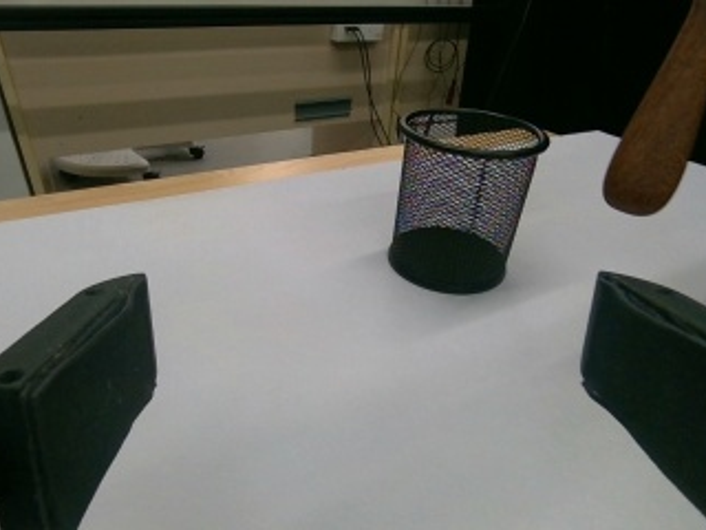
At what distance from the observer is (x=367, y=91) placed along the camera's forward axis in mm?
1644

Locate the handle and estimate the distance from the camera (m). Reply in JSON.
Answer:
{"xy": [662, 109], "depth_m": 0.220}

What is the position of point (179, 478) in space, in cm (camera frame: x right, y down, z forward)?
(-7.1, 8.7, 19.0)

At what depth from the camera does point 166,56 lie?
1.266 metres

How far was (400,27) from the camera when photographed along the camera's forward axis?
1.581 metres

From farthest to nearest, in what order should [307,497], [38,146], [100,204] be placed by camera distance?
1. [38,146]
2. [100,204]
3. [307,497]

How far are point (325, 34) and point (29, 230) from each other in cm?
131.7

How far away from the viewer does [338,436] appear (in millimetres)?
216

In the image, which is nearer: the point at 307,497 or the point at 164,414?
the point at 307,497

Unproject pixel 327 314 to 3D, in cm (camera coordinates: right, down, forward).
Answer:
(-1.6, 3.0, 29.0)

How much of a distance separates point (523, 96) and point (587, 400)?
4.511 feet

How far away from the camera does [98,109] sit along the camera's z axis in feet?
4.094

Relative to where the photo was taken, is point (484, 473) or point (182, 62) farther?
point (182, 62)

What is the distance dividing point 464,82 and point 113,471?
160.5 centimetres

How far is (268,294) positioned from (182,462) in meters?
0.126

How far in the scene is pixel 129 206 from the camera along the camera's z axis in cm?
39.5

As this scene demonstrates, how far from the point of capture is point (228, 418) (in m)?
0.218

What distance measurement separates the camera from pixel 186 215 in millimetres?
387
